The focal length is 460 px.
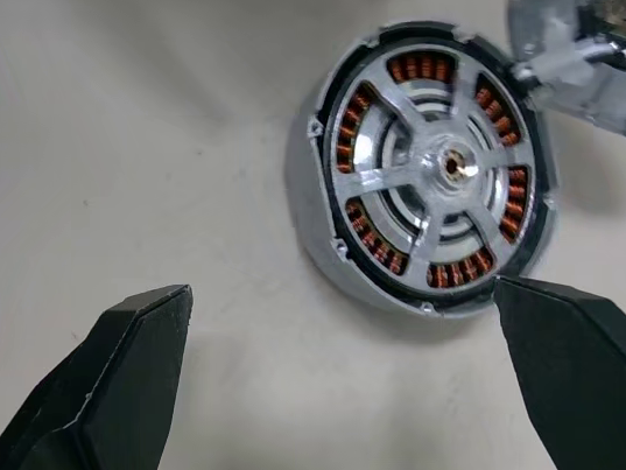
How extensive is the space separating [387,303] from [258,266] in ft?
0.144

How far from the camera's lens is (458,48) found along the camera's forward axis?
15.2cm

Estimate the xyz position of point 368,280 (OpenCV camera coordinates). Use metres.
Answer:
(0.017, 0.014, 0.139)

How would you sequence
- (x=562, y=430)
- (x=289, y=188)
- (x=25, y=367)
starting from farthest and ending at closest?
(x=289, y=188) > (x=25, y=367) > (x=562, y=430)

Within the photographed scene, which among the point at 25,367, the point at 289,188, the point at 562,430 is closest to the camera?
the point at 562,430

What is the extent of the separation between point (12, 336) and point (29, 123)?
6.2 centimetres

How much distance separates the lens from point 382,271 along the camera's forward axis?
139 millimetres

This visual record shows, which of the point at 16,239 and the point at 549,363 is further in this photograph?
the point at 16,239

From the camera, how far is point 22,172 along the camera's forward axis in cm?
12.8

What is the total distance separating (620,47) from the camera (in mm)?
145

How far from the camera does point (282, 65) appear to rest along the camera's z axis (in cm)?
16.0

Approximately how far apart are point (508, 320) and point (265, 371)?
0.082 m

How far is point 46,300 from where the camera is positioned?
0.419 ft

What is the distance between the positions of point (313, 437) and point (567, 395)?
0.318ft

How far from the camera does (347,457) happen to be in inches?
6.21

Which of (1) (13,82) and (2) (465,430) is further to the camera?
(2) (465,430)

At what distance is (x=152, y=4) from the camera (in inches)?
5.66

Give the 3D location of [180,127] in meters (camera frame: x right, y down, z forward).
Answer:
(-0.043, -0.034, 0.145)

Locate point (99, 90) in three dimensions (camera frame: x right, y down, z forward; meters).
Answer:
(-0.065, -0.044, 0.137)

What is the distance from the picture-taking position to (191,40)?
14.8cm

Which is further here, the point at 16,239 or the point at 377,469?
the point at 377,469

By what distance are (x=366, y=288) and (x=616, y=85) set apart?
10.2cm

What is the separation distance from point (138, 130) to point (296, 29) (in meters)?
0.067
